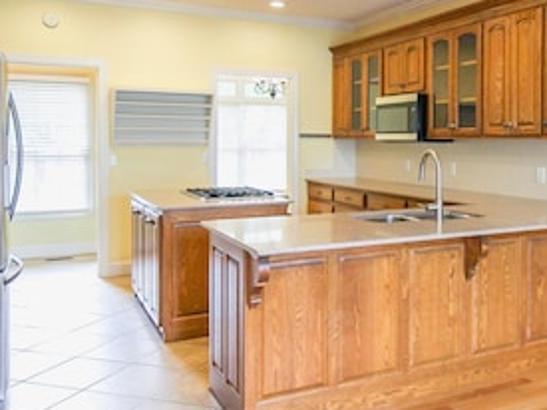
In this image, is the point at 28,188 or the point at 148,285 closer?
the point at 148,285

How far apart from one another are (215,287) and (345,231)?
0.74m

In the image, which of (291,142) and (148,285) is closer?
(148,285)

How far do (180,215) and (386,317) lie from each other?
1756mm

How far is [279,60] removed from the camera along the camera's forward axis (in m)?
6.62

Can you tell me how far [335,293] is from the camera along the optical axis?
2966 mm

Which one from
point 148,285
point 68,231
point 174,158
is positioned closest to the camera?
point 148,285

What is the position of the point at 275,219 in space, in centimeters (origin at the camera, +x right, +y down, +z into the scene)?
(3, 7, 344)

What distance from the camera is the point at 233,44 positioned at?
6.43m

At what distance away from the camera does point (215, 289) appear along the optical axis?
3323mm

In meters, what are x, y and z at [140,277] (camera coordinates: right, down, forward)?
(-0.99, 0.54, 5.11)

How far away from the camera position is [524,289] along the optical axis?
3.37 m

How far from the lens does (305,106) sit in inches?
267

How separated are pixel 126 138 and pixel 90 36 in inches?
38.6

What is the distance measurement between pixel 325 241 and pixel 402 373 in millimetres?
850

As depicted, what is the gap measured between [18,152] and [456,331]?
2421 mm

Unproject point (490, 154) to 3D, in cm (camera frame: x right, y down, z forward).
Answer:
(182, -43, 497)

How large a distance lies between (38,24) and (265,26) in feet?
6.91

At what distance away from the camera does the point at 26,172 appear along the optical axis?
736 cm

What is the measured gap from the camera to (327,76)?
683 centimetres

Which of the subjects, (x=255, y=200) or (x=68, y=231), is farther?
(x=68, y=231)

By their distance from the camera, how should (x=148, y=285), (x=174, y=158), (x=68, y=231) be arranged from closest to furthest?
(x=148, y=285)
(x=174, y=158)
(x=68, y=231)

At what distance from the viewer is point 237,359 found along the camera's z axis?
2.98m
